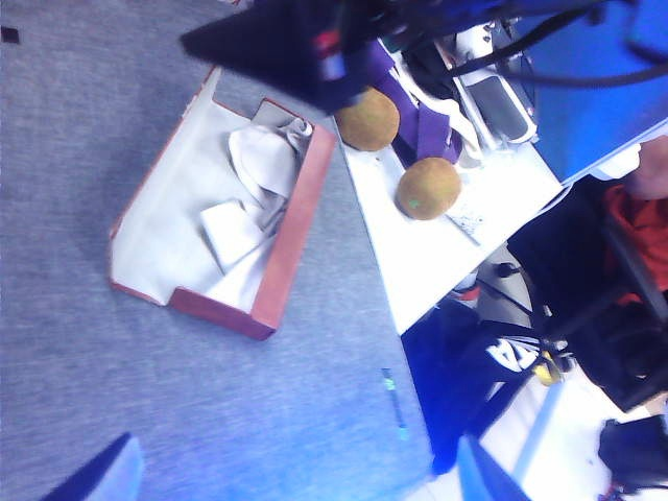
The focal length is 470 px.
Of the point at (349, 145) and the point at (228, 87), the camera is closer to the point at (228, 87).
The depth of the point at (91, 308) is 25.0 centimeters.
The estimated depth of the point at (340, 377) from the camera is 31.6 centimeters.
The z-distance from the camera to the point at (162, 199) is 29.6 centimeters.
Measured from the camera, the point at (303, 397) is 29.6 centimeters away.
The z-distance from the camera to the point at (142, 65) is 32.8 centimeters.
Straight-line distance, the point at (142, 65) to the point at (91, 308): 17.6 centimeters.
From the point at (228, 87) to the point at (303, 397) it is 23.5 centimeters.
